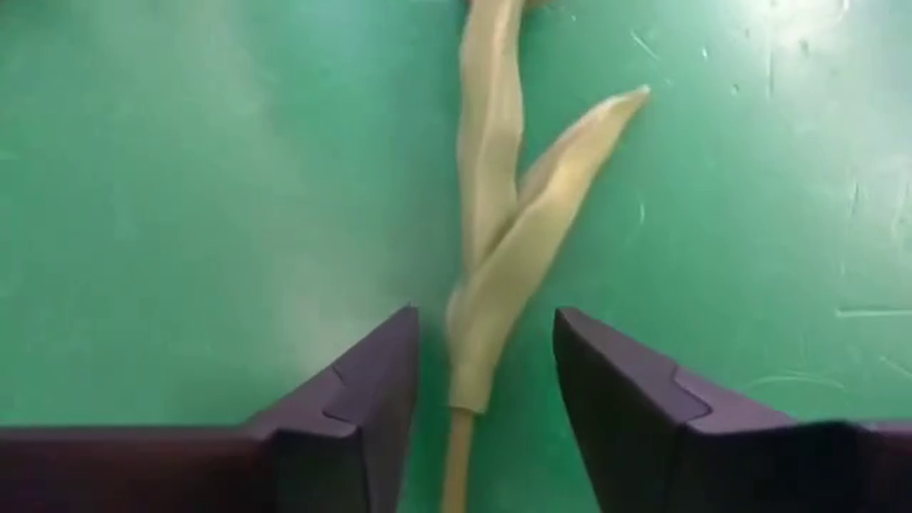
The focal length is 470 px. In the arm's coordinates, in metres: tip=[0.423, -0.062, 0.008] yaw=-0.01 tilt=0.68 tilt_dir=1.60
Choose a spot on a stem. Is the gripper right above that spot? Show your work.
Stem: at (463, 418)
Where the gripper would land: (499, 331)
Error right in the image ≈ -0.008 m
Error up in the image ≈ -0.019 m
Image right, in the arm's axes = (cos(yaw), sin(yaw)) = (cos(-0.01), sin(-0.01)) = (1.000, -0.010)
Image up, in the arm's axes = (-sin(yaw), cos(yaw)) = (0.010, 1.000)
Move = error right × image right + error up × image up = -0.008 × (1.000, -0.010) + (-0.019) × (0.010, 1.000) = (-0.008, -0.019) m
Target = tip + move = (0.423, -0.062) + (-0.008, -0.019) = (0.415, -0.081) m
Distance to move = √((-0.008)² + (-0.019)²) = 0.021 m
Lined up (within 0.02 m)? 0.021 ≥ 0.02, so no
